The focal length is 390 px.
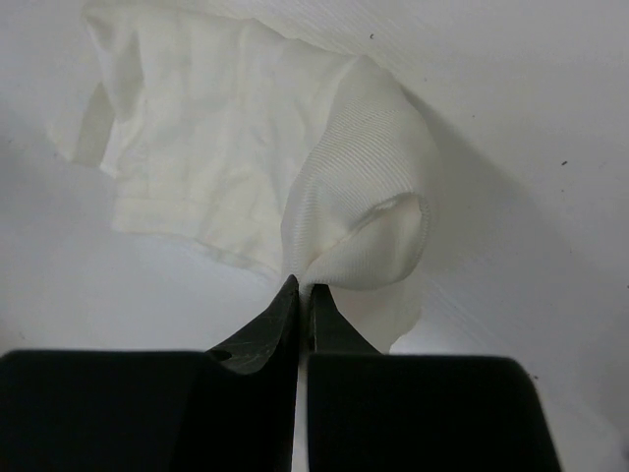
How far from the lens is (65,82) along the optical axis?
34.3 cm

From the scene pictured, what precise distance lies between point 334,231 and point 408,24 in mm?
215

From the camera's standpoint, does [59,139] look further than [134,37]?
Yes

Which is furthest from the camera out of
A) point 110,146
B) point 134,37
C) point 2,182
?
point 2,182

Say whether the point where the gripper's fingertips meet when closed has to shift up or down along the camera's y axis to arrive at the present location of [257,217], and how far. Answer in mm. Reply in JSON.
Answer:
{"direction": "up", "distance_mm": 32}

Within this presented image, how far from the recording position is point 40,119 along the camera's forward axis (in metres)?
0.36

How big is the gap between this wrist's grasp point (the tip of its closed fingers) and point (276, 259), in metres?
0.19

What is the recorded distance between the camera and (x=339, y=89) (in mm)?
259

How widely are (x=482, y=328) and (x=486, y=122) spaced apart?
0.17 m

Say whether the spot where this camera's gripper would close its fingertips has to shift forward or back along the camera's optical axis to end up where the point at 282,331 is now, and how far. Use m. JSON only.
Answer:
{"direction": "back", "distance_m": 0.059}

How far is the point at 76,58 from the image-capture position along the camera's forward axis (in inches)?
13.23

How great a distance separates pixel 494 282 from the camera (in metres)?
0.31

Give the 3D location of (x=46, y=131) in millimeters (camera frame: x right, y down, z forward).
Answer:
(-260, -96, 359)

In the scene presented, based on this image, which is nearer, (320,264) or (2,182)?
(320,264)

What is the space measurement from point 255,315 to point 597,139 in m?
0.31

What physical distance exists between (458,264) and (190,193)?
236mm

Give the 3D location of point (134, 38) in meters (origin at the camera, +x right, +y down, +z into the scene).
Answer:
(-0.154, -0.158, 0.310)

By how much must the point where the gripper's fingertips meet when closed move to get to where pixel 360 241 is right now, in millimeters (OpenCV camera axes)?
(19, -16, -14)

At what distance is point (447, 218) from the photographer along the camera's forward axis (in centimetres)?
30.7

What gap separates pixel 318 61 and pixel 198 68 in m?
0.10

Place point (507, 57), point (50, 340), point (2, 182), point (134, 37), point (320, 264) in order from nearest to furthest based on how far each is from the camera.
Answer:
point (320, 264), point (507, 57), point (134, 37), point (2, 182), point (50, 340)

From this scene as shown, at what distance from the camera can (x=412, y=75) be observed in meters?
0.29

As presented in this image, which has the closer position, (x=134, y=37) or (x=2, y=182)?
(x=134, y=37)

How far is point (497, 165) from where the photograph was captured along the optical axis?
0.29m

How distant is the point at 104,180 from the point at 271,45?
0.20 metres

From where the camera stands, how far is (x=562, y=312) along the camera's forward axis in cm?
30.6

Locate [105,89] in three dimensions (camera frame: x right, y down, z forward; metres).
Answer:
(-0.189, -0.124, 0.332)
